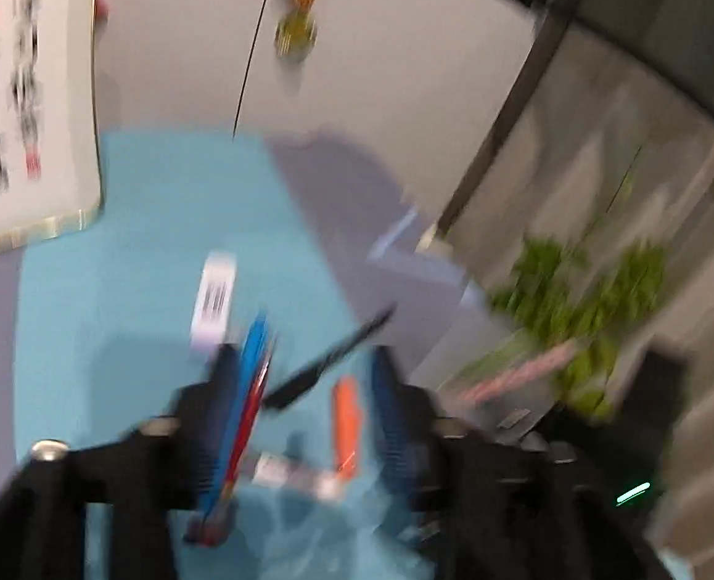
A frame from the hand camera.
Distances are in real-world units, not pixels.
d(the spot at pixel (447, 121), the spot at pixel (283, 347)): 0.640 metres
the spot at pixel (28, 118) camera range: 0.177 metres
nearer the camera, the spot at pixel (603, 129) or the spot at pixel (384, 225): the spot at pixel (384, 225)
the spot at pixel (224, 569) to the spot at pixel (384, 225) dist: 0.340 metres
